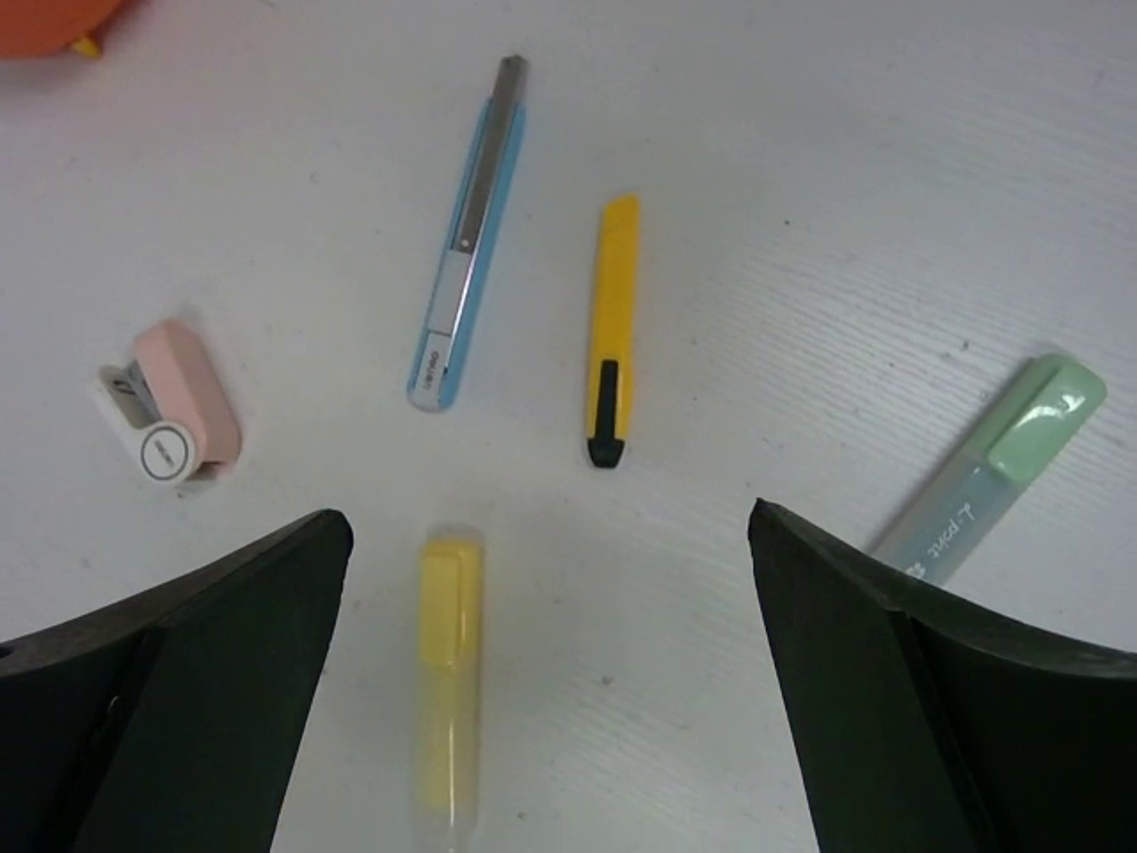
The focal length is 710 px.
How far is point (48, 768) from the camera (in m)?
0.065
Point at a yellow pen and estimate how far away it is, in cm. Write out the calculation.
Location: (612, 329)
Edge pixels: (607, 468), (619, 198)
Span in pixels = sqrt((619 - 607)^2 + (468 - 198)^2) = 270 px
True span ≈ 10.2 cm
Distance = focal length * true span / span in pixels = 710 * 10.2 / 270 = 26.8 cm
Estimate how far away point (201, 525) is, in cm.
29.7
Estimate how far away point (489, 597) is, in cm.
27.3
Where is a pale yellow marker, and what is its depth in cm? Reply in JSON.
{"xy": [448, 685], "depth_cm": 26.5}
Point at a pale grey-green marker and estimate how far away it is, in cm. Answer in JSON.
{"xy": [977, 473], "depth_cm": 23.7}
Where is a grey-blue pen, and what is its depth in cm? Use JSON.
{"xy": [466, 249], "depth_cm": 27.1}
